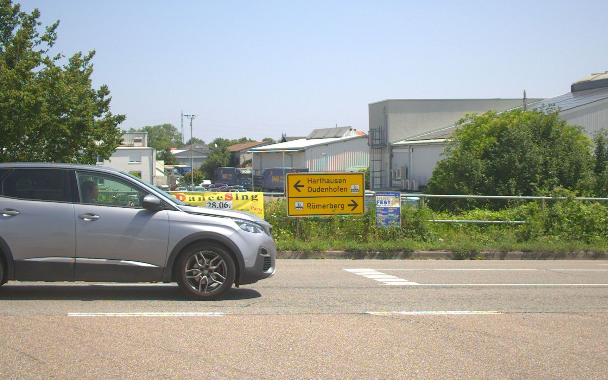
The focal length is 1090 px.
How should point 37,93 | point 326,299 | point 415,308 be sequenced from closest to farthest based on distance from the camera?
1. point 415,308
2. point 326,299
3. point 37,93

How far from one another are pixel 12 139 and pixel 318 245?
8447 mm

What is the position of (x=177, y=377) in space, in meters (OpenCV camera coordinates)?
(-0.92, 1.41, 8.06)

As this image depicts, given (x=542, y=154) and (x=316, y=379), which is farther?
(x=542, y=154)

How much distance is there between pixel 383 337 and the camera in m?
10.2

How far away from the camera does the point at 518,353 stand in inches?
365

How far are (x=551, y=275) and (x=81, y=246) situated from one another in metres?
8.64

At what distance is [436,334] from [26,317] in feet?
13.7

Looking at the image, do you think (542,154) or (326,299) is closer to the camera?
(326,299)

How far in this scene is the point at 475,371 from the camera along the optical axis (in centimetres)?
830

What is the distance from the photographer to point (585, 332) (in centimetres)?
1083

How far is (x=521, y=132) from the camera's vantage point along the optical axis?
124 ft

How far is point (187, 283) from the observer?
13083 millimetres

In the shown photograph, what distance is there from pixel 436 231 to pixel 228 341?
15.9 meters

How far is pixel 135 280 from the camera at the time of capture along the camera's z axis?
12.7 m

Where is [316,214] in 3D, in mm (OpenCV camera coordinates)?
(336, 650, 25007)

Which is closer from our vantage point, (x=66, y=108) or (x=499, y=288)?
(x=499, y=288)

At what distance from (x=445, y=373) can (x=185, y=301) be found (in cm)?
503

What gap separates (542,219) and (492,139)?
1293 centimetres

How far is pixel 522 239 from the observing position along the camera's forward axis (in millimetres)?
23033

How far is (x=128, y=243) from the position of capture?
1300 cm

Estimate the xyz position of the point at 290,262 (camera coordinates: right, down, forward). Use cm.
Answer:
(-22, 142, 2031)

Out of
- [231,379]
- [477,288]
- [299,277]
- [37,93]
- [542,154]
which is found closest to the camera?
[231,379]
